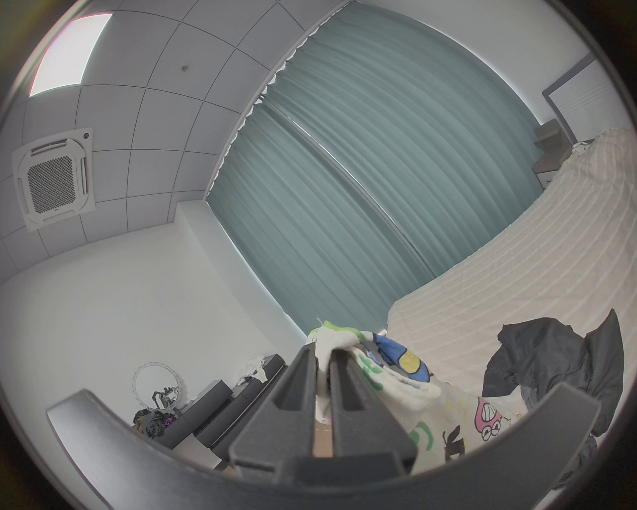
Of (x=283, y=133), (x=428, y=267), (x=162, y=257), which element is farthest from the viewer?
(x=162, y=257)

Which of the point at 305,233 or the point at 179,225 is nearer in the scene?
the point at 305,233

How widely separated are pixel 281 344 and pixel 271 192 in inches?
68.37

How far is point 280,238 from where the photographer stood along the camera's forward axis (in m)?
1.892

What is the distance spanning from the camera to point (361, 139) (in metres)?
1.257

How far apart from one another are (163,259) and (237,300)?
1.196 meters

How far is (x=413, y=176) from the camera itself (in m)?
1.175

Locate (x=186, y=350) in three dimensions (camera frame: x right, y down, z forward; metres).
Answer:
(-1.409, 1.023, 1.408)

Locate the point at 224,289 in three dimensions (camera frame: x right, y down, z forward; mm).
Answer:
(-1122, 406, 1881)

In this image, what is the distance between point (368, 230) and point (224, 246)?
184.0 centimetres

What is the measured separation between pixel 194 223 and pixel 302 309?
1831 millimetres

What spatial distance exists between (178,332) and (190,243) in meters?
1.158

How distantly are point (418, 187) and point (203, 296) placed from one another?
2560 millimetres

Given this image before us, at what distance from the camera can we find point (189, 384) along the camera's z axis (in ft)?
4.003

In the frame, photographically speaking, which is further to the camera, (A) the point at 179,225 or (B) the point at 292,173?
(A) the point at 179,225

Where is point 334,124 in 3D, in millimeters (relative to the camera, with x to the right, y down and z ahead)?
(151, -1162, 1297)

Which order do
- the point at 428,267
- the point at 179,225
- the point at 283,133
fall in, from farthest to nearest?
the point at 179,225 > the point at 283,133 > the point at 428,267

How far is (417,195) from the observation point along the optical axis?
1.201 m

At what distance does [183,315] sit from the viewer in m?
1.605

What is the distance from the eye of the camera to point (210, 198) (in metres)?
2.292

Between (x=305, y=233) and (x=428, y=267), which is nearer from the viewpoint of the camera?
(x=428, y=267)

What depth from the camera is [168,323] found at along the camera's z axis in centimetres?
143.8

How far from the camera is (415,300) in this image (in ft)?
3.351
